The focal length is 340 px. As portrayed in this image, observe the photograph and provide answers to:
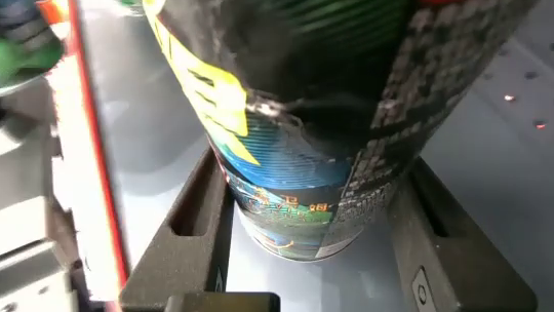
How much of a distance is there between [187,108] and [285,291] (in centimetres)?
16.9

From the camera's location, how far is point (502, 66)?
248 mm

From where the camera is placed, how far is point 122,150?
0.903 feet

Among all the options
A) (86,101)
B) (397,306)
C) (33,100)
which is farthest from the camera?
(33,100)

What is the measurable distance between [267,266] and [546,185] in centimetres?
20.2

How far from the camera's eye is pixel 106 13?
1.185 ft

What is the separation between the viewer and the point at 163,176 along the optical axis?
0.260 meters

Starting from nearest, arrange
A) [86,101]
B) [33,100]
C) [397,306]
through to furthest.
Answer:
[397,306] < [86,101] < [33,100]

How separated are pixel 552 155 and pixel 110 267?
319 mm

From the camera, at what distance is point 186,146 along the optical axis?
0.271 meters

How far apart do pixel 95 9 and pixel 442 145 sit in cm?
37.7

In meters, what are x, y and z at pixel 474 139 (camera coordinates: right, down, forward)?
(0.150, -0.013, 0.250)

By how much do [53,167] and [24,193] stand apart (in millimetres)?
41

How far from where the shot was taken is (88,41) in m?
0.343

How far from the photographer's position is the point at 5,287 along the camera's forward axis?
0.352 metres

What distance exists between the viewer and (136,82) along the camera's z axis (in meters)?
0.309

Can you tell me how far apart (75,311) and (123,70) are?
0.238m

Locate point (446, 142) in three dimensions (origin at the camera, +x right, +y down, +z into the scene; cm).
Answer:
(12.9, -1.1, 25.2)

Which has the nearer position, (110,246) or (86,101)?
(110,246)

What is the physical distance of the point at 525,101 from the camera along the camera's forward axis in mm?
239

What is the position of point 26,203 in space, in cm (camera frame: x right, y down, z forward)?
(-27.1, 5.1, 36.8)
